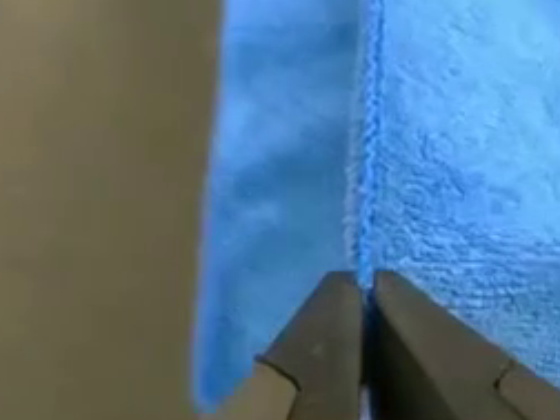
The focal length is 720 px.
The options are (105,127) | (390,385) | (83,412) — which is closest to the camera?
(390,385)

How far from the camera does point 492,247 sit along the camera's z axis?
0.171 metres

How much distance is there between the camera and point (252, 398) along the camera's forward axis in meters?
0.067

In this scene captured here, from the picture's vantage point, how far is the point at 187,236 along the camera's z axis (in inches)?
7.76

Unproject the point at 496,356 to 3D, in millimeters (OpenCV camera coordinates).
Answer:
(23, 15, 76)

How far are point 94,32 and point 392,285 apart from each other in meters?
0.169

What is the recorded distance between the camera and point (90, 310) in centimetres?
19.1

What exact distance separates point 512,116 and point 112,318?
0.386 feet

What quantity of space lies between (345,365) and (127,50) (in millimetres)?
177

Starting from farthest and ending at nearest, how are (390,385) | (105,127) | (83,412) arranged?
(105,127) > (83,412) > (390,385)

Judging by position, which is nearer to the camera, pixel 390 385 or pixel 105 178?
pixel 390 385

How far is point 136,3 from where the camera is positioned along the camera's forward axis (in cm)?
23.7

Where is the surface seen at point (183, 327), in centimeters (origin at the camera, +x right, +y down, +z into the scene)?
(-2.5, 3.0, 18.6)

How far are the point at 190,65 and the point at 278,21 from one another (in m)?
0.031

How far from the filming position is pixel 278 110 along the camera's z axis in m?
0.204

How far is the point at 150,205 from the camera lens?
203 mm

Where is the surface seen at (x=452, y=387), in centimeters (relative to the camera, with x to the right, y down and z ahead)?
(1.6, 1.7, 6.9)

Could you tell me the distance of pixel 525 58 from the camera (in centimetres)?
19.9

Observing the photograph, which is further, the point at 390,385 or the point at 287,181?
the point at 287,181

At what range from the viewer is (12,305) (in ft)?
0.634

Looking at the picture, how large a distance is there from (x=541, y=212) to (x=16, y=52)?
0.553 ft

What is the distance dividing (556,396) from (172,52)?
18.3 centimetres

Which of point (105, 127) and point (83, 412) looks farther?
point (105, 127)
